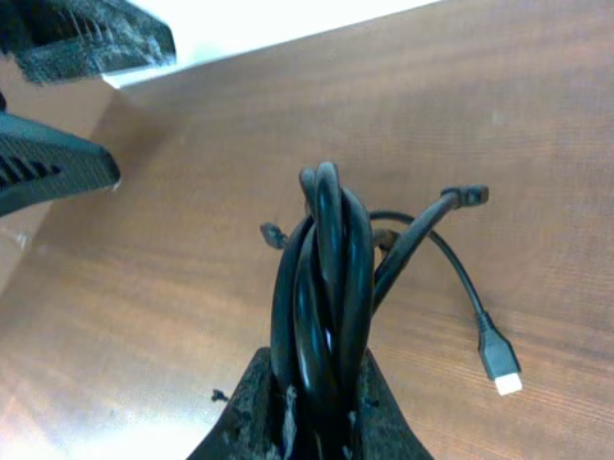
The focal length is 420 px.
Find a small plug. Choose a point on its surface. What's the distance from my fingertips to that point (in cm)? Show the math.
Where the fingertips would meet: at (314, 380), depth ≈ 9.5 cm
Small plug: at (495, 350), depth ≈ 30.5 cm
Ahead = object depth − fingertip depth = 30.5 − 9.5 = 21.0 cm
Right of the fingertips ≈ 13.3 cm
Down from the fingertips ≈ 5.6 cm
Straight-line distance = √(ahead² + right² + down²) = √(21.0² + 13.3² + 5.6²) = 25.5 cm
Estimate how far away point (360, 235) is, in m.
0.09
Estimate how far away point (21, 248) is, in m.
0.87
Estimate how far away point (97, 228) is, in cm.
75.1
